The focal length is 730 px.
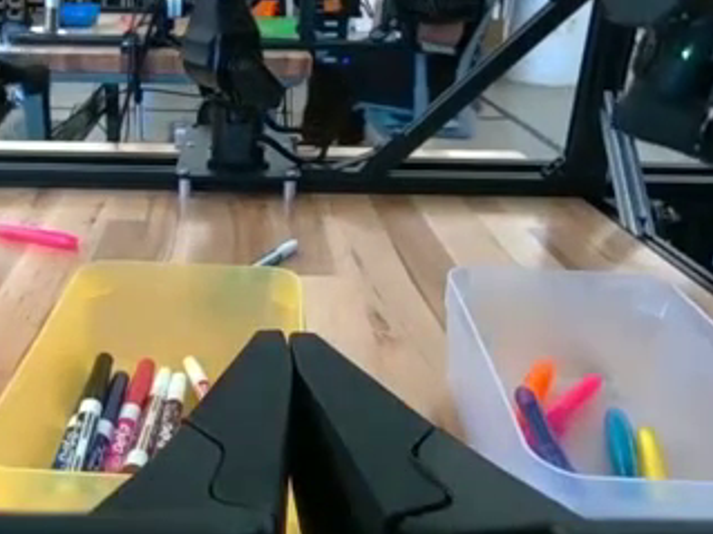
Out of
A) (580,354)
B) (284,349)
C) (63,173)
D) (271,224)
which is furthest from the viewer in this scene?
(63,173)

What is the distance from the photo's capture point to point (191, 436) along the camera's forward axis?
0.070 metres

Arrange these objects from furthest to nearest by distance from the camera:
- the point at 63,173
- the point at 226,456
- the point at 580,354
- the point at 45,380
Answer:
the point at 63,173 → the point at 580,354 → the point at 45,380 → the point at 226,456

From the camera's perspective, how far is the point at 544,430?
1.286 ft

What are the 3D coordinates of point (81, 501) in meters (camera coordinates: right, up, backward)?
(-0.098, -0.084, -0.247)

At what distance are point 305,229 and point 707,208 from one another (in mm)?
441

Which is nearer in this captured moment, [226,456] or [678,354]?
[226,456]

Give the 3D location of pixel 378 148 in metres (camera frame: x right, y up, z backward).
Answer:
(0.020, 0.123, -0.761)

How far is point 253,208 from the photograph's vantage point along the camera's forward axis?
692 mm

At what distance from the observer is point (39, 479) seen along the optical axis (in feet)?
0.793

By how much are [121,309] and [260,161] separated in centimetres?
37.0

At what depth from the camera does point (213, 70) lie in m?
0.668

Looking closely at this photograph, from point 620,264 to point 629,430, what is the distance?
0.272 meters

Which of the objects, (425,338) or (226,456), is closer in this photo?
(226,456)

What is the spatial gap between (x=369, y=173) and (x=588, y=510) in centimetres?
52.3

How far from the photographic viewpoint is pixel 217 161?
0.743 meters

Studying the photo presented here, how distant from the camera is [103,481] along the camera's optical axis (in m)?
0.243

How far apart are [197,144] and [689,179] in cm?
51.9

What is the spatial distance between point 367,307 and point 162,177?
316 millimetres

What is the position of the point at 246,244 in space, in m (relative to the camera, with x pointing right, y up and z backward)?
(-0.095, 0.019, -0.615)

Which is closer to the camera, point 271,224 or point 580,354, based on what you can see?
point 580,354

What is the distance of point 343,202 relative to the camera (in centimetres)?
73.2

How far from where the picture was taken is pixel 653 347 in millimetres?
450
